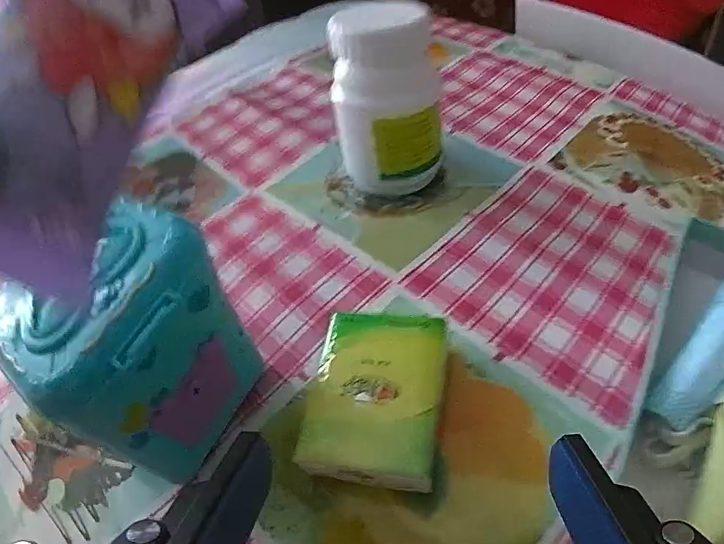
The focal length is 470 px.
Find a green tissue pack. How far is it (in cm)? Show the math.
Pixel: (370, 400)
Edge pixels: (304, 389), (443, 407)
Size in pixels = √((443 − 304)² + (407 − 389)²) = 140 px
Real size ≈ 5.1 cm
Distance from the camera = focal length × real size ÷ size in pixels = 470 × 5.1 ÷ 140 = 17.1 cm
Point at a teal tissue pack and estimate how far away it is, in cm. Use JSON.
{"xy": [133, 355], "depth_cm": 11.5}
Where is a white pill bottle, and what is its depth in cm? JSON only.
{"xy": [387, 97], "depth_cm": 21.0}
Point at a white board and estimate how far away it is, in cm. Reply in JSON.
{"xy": [694, 97], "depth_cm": 34.3}
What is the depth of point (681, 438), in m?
0.144
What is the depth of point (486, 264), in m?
0.228
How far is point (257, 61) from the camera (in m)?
0.390
